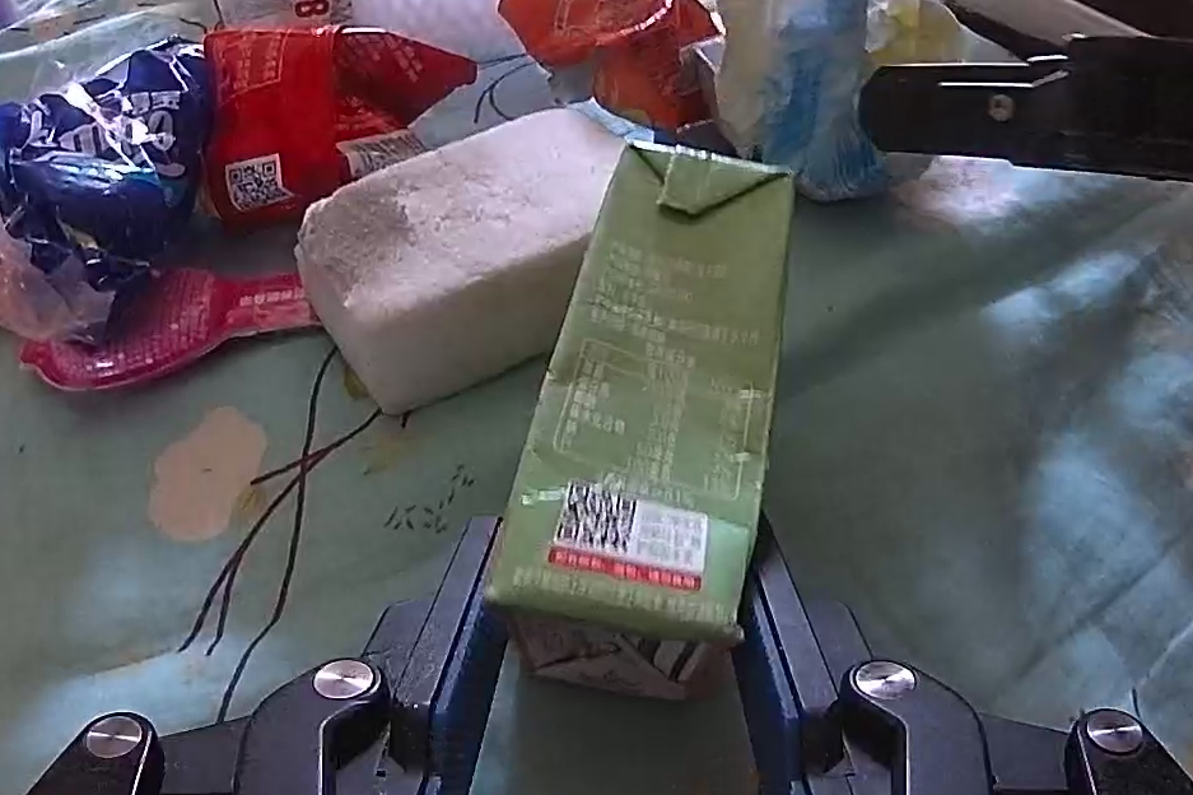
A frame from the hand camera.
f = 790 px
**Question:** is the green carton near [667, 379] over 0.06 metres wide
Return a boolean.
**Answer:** False

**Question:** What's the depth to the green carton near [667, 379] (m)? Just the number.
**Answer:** 0.109

